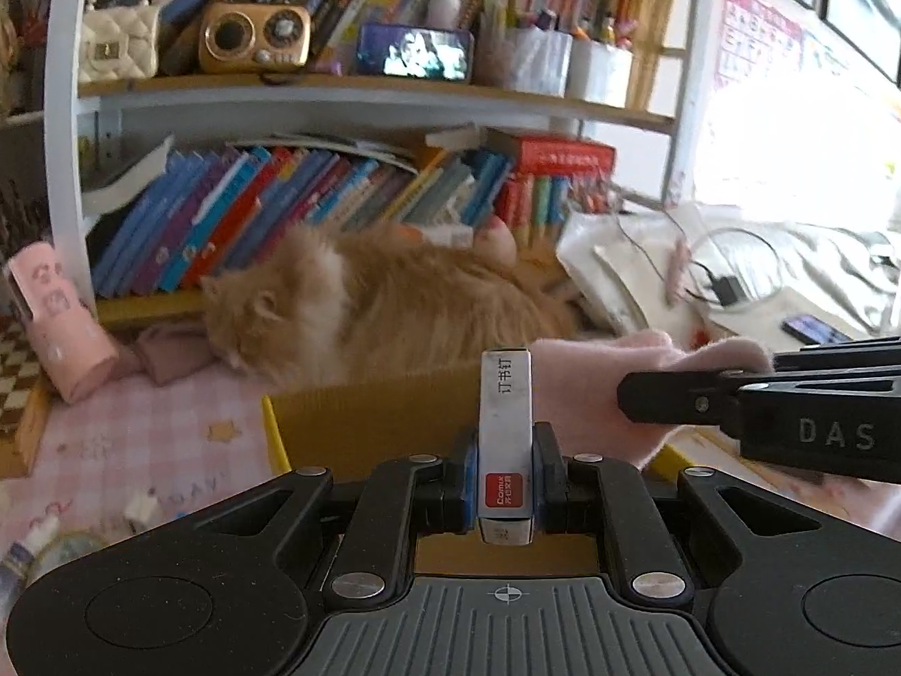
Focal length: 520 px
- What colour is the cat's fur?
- Orange and white
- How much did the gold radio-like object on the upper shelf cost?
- The photo can't tell us what it cost.
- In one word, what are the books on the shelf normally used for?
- Reading
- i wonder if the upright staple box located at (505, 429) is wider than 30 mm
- No.
